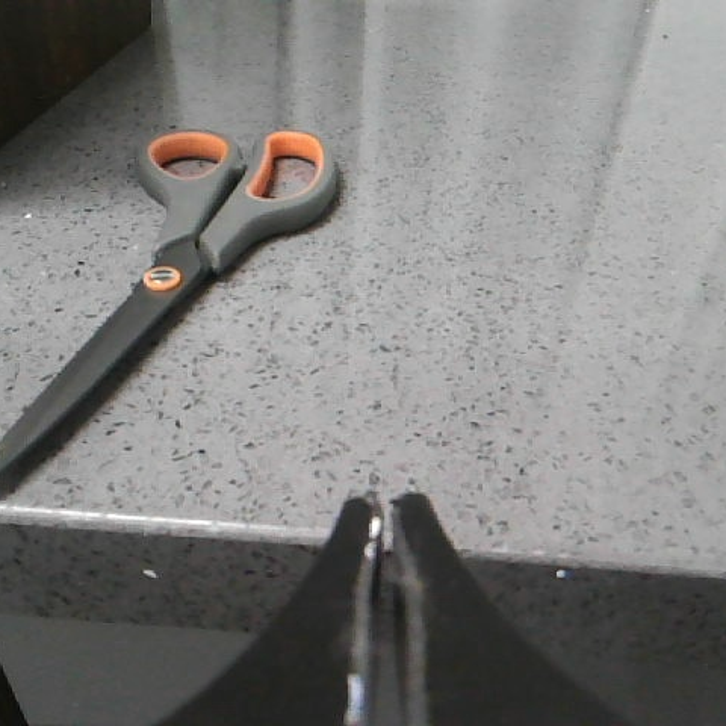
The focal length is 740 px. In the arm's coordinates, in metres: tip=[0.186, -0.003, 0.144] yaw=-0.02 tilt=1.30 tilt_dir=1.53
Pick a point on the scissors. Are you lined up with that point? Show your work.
Scissors: at (194, 242)
Spot straight below the gripper: (382, 680)
Gap right in the picture: about -0.060 m
Gap up in the picture: about 0.142 m
Picture right, in the arm's axes = (cos(yaw), sin(yaw)) = (cos(-0.02), sin(-0.02)) = (1.000, -0.020)
Picture up, in the arm's axes = (-sin(yaw), cos(yaw)) = (0.020, 1.000)
Move = gap right * picture right + gap up * picture up = -0.060 * (1.000, -0.020) + 0.142 * (0.020, 1.000) = (-0.057, 0.143) m
Goal = tip + move = (0.186, -0.003) + (-0.057, 0.143) = (0.129, 0.140) m
Length of the move = sqrt((-0.057)^2 + 0.143^2) = 0.154 m
Lined up (within 0.02 m)? 0.154 >= 0.02, so no
